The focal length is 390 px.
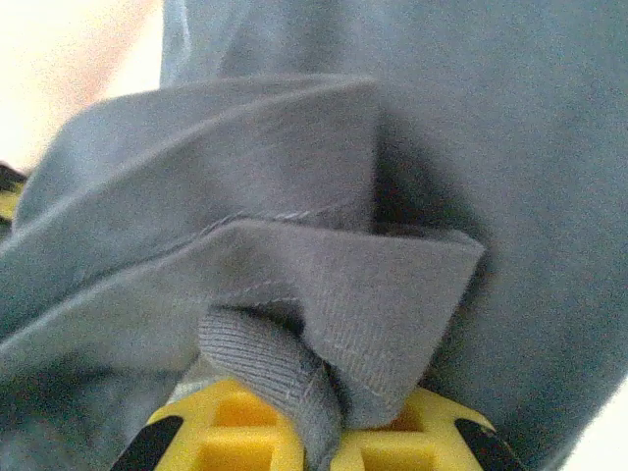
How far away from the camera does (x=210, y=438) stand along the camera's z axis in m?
0.058

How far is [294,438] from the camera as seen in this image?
2.27 inches

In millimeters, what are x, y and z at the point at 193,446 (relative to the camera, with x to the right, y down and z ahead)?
(-17, 31, 56)

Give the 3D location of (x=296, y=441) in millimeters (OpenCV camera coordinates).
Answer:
(-2, 31, 57)

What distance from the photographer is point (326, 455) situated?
0.058 m

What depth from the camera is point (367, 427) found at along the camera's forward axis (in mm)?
62

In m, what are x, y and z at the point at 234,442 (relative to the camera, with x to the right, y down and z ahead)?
(-0.012, 0.031, 0.058)

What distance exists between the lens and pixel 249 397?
70 mm

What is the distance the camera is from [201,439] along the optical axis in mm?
58

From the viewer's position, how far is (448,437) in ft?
0.191

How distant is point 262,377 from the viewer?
61mm

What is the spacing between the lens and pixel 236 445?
58 millimetres

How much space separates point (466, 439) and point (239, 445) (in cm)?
3.4

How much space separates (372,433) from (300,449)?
0.012 m
